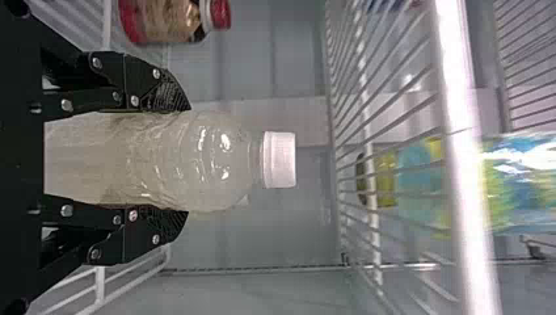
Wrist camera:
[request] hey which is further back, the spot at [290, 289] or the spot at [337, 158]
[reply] The spot at [337, 158].
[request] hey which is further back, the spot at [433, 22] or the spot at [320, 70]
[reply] The spot at [320, 70].
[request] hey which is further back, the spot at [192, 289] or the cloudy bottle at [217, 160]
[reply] The spot at [192, 289].
